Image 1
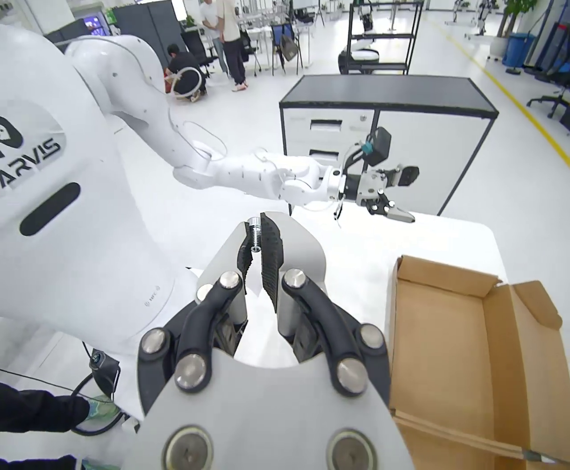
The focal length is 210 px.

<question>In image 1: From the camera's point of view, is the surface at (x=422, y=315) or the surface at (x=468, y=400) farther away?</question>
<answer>the surface at (x=422, y=315)</answer>
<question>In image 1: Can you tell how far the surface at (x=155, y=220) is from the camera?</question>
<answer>68.6 in</answer>
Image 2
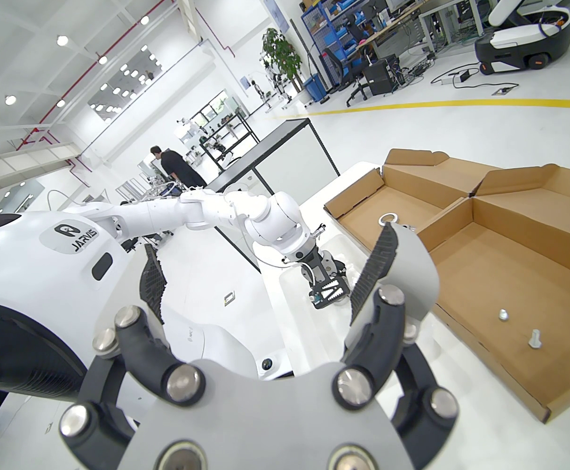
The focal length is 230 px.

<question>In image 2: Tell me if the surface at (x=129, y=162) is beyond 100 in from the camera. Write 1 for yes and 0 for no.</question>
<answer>1</answer>
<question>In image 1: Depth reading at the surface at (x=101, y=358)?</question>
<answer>31.0 in</answer>
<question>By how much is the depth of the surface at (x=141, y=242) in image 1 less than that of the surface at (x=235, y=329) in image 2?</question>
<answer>52.7 in</answer>
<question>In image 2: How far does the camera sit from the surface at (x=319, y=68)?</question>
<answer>166.0 in</answer>
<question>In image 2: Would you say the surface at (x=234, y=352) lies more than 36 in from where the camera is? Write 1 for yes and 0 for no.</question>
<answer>0</answer>
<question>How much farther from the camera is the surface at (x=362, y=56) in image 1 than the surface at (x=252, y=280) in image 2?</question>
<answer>16.3 in</answer>
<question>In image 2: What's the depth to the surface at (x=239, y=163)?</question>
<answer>49.5 in</answer>
